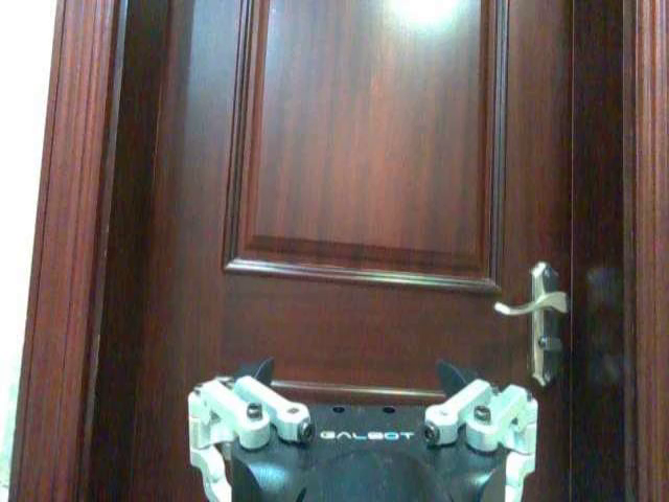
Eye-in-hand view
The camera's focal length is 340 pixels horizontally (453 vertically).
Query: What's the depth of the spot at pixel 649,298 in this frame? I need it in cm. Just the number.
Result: 44.7
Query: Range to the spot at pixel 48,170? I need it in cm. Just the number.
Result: 42.1
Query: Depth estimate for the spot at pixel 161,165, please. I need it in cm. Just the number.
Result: 52.7
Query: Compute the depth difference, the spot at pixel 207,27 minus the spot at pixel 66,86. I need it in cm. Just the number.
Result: 12.3
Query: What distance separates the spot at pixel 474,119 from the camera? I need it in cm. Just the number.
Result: 57.1
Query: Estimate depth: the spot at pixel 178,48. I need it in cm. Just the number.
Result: 54.5
